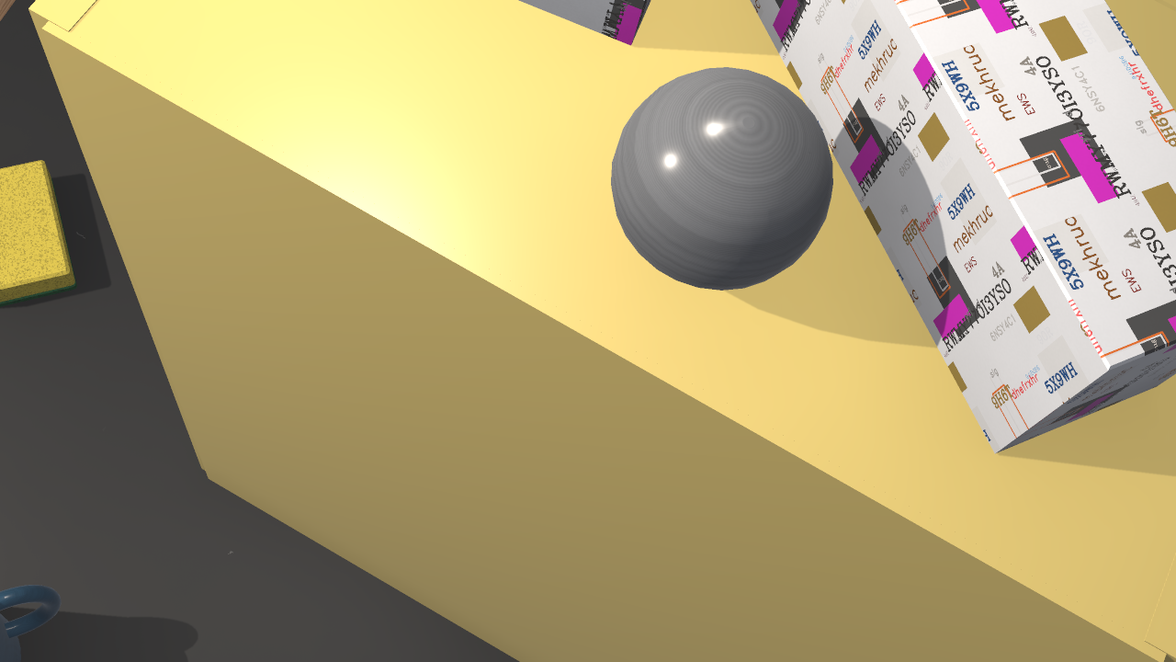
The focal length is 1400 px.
Report the depth value at the point at (772, 281).
Options: 45.0 centimetres | 22.2 centimetres
45.0 centimetres
The ball at (722, 178) — depth?
Options: 76.8 centimetres | 39.0 centimetres
39.0 centimetres
need distance the ball at (722, 178) to the point at (622, 74)
Options: 5.9 centimetres | 3.6 centimetres | 2.2 centimetres | 9.7 centimetres
9.7 centimetres
